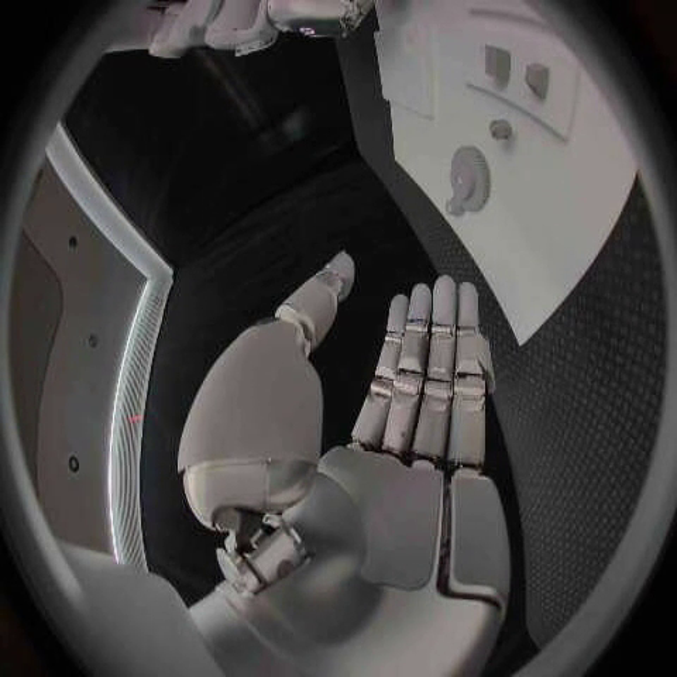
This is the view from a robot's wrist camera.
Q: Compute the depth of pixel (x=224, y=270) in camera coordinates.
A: About 98.8 cm
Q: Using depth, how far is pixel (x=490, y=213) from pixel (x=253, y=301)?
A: About 89.8 cm
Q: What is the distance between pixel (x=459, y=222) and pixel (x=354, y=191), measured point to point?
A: About 92.8 cm
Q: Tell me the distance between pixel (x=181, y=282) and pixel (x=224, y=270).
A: About 50.9 cm
